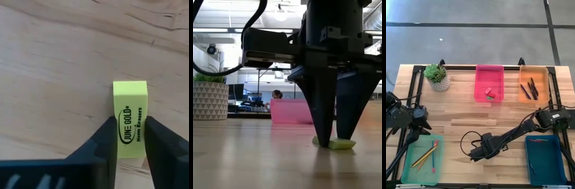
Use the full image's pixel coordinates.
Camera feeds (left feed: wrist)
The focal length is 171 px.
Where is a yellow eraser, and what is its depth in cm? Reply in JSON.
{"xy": [129, 118], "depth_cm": 9.3}
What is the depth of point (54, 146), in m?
0.109
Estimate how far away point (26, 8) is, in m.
0.084
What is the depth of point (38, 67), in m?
0.093
